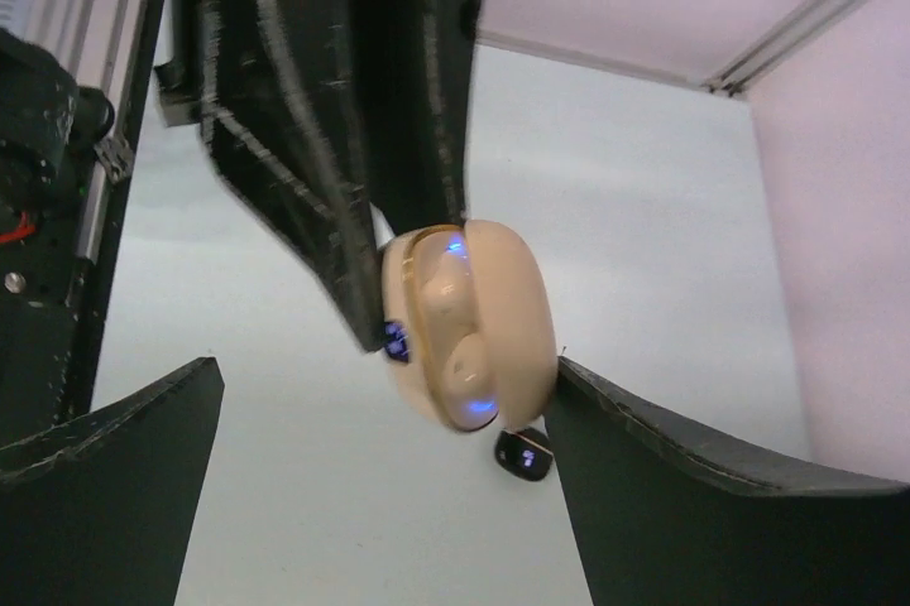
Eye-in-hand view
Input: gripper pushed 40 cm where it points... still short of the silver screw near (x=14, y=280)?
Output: no
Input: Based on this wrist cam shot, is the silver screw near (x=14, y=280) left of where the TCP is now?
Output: yes
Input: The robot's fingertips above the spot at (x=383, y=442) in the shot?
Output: yes
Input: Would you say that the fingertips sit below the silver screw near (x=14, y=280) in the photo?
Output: yes
